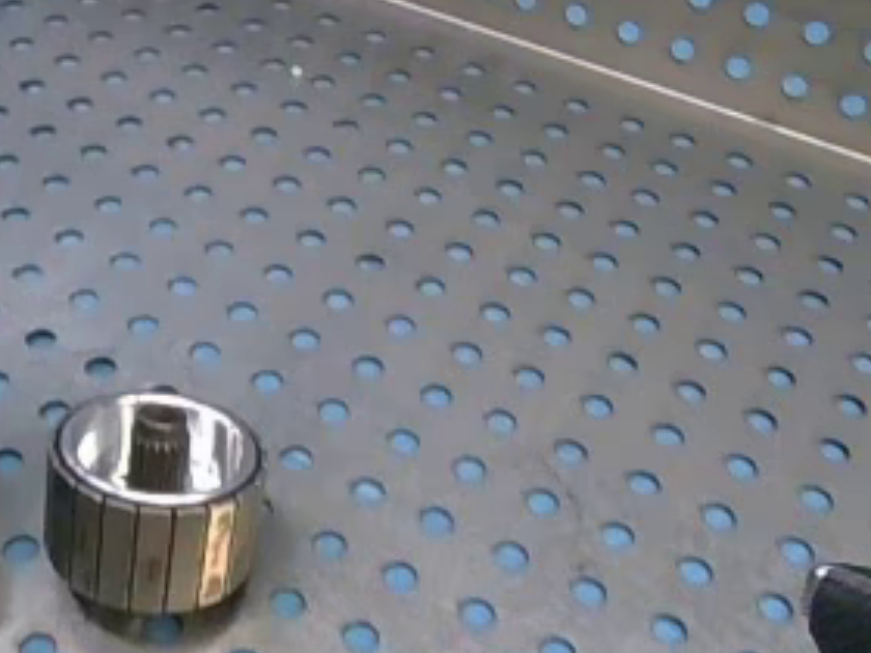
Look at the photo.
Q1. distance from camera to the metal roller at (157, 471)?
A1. It's roughly 0.204 meters from the lens.

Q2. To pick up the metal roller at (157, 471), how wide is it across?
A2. I'd estimate 0.034 meters.

